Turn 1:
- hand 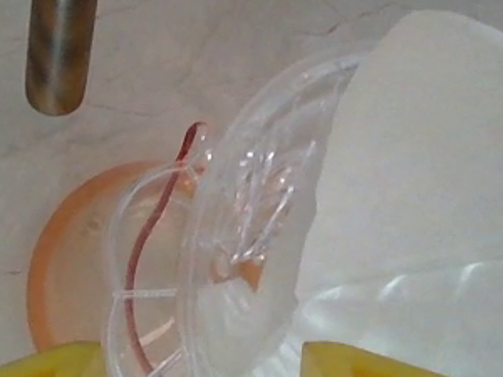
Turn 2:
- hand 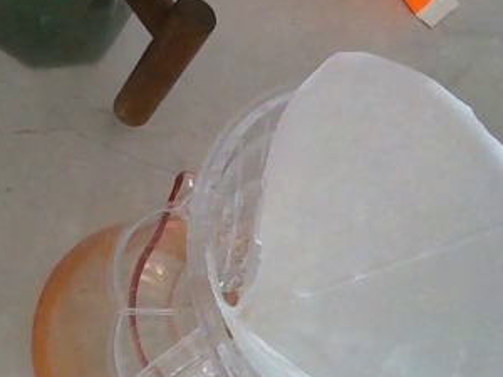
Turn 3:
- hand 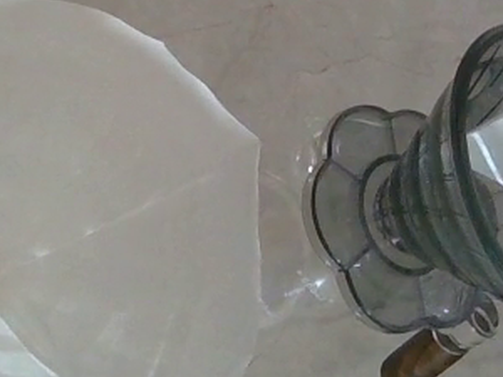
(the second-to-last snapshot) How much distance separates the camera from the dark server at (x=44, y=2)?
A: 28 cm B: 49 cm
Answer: A
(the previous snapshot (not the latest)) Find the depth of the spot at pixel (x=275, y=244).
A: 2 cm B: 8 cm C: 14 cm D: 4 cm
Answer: C
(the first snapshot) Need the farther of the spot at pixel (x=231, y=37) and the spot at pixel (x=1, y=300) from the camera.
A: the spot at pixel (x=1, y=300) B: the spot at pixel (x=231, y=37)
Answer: B
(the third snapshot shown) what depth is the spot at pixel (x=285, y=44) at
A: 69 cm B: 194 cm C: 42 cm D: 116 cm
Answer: C
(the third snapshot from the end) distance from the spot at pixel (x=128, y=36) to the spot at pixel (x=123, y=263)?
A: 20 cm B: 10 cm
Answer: B
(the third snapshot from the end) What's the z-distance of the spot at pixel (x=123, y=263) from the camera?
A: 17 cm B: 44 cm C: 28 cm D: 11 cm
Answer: C
